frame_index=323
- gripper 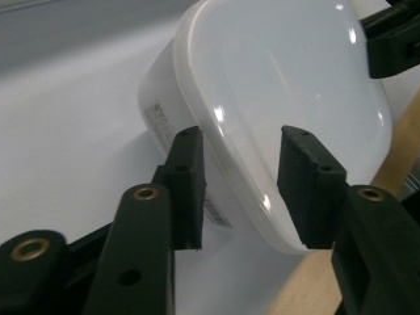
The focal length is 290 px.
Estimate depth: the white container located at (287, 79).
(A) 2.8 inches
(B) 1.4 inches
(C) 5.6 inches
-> (C) 5.6 inches
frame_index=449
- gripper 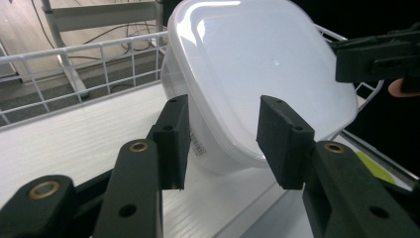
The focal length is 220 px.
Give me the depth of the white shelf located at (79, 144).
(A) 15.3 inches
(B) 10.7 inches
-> (A) 15.3 inches
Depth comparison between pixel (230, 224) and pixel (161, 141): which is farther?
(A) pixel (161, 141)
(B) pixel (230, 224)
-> (B) pixel (230, 224)
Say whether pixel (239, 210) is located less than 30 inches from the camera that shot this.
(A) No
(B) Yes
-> (B) Yes
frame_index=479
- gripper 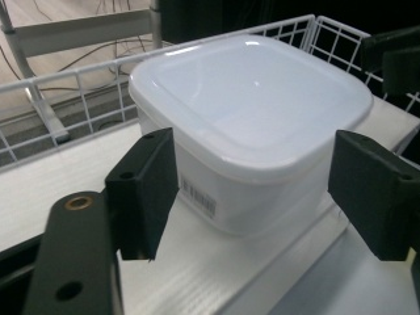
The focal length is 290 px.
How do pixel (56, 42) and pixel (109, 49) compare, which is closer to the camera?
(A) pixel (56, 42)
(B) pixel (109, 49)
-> (A) pixel (56, 42)
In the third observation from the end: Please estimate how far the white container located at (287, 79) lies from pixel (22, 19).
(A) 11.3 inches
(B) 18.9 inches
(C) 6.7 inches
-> (C) 6.7 inches
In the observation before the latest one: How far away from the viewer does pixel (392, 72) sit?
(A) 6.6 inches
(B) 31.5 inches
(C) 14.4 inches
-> (A) 6.6 inches
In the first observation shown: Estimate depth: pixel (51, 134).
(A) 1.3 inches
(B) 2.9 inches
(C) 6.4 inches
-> (C) 6.4 inches
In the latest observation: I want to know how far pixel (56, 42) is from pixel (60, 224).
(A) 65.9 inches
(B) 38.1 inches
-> (A) 65.9 inches
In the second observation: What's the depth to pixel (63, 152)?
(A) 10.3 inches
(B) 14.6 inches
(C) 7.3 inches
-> (B) 14.6 inches
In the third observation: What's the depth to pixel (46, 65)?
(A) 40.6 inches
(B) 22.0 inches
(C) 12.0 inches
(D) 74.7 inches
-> (D) 74.7 inches
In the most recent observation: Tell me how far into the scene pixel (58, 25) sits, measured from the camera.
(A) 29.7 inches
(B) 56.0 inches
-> (B) 56.0 inches
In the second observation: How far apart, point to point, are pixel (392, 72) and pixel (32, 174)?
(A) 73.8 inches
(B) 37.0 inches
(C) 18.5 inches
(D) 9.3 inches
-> (C) 18.5 inches
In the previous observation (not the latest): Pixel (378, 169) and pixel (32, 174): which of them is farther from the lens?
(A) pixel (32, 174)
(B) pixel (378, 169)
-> (B) pixel (378, 169)
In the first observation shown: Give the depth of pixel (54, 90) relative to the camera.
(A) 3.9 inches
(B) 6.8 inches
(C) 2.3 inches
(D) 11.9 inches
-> (B) 6.8 inches
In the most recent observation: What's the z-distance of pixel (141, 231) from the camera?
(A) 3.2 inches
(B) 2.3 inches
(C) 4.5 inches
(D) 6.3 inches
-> (A) 3.2 inches
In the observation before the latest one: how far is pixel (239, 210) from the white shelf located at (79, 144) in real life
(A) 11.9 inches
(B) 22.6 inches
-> (A) 11.9 inches
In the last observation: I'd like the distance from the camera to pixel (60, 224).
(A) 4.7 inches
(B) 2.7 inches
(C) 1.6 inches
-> (B) 2.7 inches
